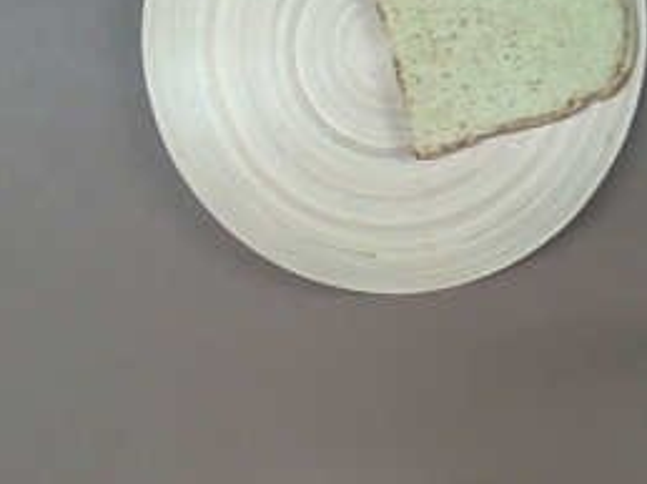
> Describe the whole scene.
A slice of bread with a brown crust lies on a round, whitish plate with a pattern of concentric rings. The plate sits on a plain grey surface and is partly cut off by the top of the picture. The rest of the surface is empty.
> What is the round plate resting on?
The plate is resting on a plain grey surface.
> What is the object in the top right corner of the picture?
A slice of bread
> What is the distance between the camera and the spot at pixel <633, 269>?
about 63.6 centimetres
